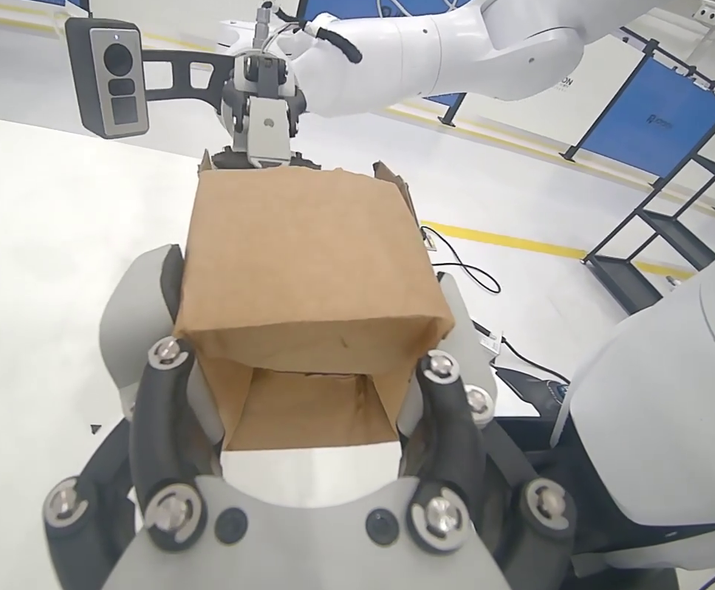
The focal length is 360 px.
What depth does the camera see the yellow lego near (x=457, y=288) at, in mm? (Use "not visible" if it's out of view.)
not visible

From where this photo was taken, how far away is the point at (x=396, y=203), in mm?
124

